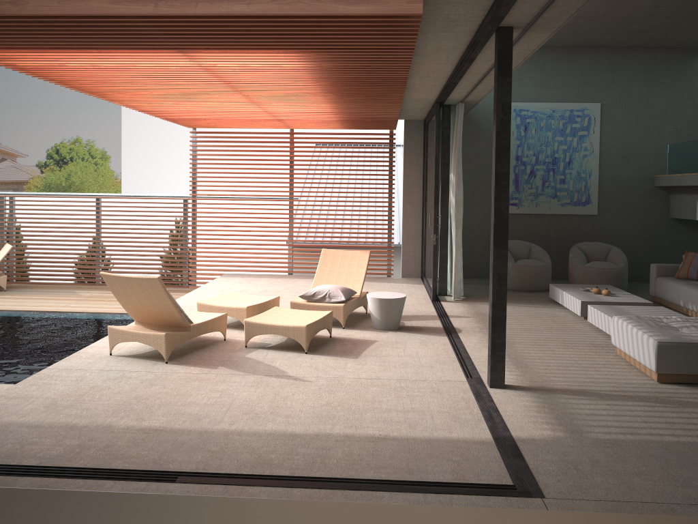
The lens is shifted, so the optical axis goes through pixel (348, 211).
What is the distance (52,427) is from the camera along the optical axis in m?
4.08

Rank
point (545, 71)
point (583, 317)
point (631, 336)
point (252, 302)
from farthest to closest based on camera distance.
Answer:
point (545, 71), point (583, 317), point (252, 302), point (631, 336)

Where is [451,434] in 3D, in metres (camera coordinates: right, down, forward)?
(0.69, 1.50, 4.05)

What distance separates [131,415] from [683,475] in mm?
3589

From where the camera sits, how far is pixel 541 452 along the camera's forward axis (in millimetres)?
3753

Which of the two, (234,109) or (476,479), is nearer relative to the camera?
(476,479)

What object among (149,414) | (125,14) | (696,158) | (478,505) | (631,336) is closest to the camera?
(478,505)

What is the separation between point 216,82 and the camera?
6566mm

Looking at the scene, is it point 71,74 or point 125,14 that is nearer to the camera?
point 125,14

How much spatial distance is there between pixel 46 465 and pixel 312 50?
3.48m

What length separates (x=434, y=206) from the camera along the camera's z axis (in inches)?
347

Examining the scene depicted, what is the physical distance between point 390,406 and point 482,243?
7130 mm

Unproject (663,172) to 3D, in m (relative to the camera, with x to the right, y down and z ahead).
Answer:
(5.78, -0.71, 11.06)

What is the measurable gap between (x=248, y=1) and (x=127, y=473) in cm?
296

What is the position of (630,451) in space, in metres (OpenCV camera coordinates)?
(1.77, 1.51, 3.78)

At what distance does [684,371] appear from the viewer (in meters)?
5.09

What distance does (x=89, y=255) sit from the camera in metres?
12.5

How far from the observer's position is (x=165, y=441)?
3871 mm

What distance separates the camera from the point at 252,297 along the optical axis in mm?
7535

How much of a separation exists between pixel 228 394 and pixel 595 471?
107 inches

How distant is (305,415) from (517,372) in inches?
83.0

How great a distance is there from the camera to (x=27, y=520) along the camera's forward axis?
1.28 m
